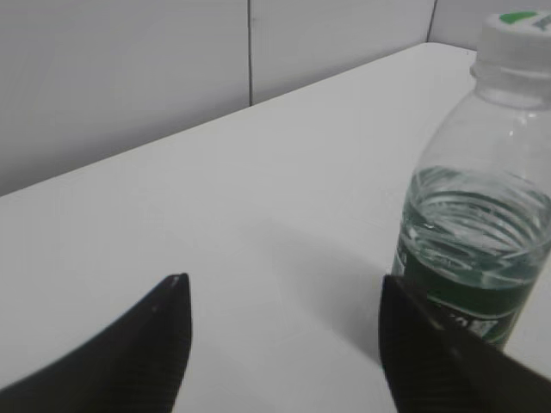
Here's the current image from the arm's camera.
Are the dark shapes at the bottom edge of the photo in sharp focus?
No, the dark shapes at the bottom edge appear blurred.
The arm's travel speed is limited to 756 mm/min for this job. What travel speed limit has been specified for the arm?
The specified travel speed limit is 756 mm/min.
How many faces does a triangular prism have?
Five faces
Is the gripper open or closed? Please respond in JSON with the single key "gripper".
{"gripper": "open"}
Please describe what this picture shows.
A clear plastic container with a white lid and greenish contents stands on a plain white surface, with two dark gripper fingers in the foreground.
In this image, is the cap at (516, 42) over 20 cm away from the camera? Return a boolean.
false
